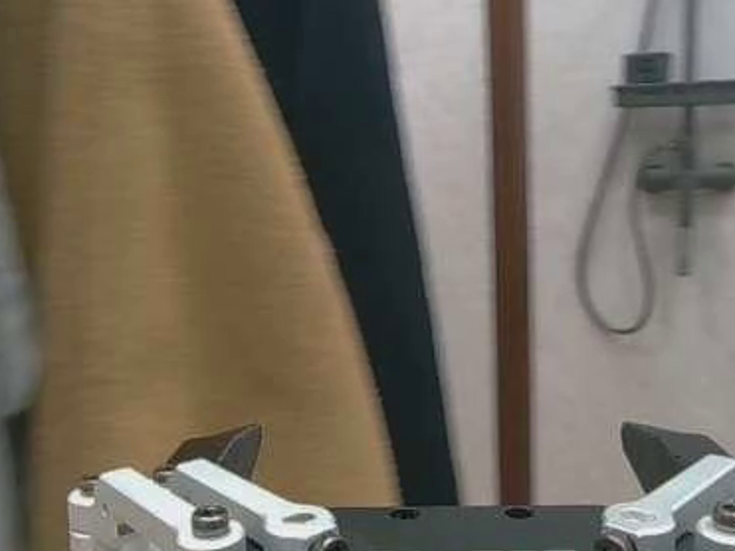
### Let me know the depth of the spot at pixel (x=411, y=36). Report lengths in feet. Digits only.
5.7

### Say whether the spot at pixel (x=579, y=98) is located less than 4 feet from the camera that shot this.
nope

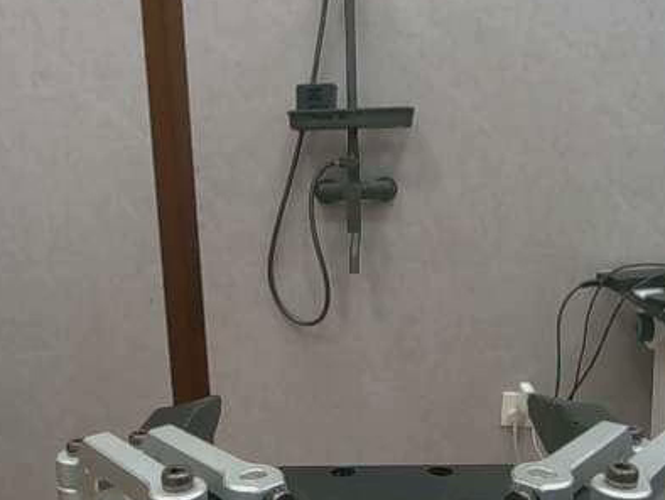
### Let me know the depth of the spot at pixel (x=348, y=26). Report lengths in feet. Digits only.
4.9

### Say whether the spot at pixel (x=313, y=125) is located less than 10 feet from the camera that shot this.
yep

